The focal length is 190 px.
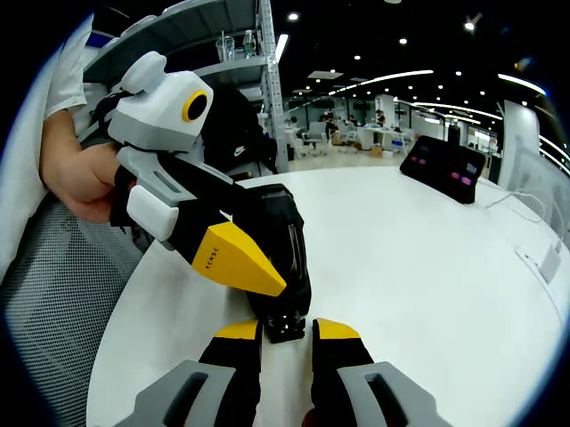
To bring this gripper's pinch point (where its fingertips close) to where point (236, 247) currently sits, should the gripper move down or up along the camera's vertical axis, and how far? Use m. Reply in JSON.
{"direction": "up", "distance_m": 0.052}

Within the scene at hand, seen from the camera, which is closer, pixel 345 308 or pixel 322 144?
pixel 345 308

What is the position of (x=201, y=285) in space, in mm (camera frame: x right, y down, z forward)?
(-91, 63, 180)

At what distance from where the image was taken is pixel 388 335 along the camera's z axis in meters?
0.114

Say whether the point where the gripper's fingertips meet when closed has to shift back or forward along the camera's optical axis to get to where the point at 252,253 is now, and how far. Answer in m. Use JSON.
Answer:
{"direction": "back", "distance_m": 0.037}

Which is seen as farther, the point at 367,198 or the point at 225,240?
the point at 367,198

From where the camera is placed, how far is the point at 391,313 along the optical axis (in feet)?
0.429

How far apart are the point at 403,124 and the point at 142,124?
599.9 cm

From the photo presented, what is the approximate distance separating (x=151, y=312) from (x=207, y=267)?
13.5cm

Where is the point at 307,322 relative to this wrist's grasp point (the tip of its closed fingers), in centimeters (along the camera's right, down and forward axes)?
(1.3, 1.6, 1.3)

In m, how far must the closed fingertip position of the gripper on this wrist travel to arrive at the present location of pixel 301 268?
0.033

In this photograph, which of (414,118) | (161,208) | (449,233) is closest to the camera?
(161,208)

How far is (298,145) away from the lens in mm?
4434

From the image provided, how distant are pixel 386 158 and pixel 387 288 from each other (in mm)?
4175

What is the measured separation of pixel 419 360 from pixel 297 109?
5.827 meters

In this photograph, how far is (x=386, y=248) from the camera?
0.669 feet

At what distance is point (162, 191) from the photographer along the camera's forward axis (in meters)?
0.078

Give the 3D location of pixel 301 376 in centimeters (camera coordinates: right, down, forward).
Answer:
(1.0, 10.2, 9.8)

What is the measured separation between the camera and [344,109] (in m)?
4.651

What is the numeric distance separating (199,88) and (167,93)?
0.079ft

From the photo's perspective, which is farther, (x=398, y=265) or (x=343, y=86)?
(x=343, y=86)

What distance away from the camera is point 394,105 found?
12.682 ft

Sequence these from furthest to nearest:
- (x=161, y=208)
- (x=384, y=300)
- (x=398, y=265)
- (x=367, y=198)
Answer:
(x=367, y=198), (x=398, y=265), (x=384, y=300), (x=161, y=208)

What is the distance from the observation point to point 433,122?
3.375 meters

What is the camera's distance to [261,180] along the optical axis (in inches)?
20.19

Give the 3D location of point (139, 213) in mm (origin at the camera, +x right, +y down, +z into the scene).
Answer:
(-73, -6, 72)

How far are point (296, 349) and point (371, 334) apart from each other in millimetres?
59
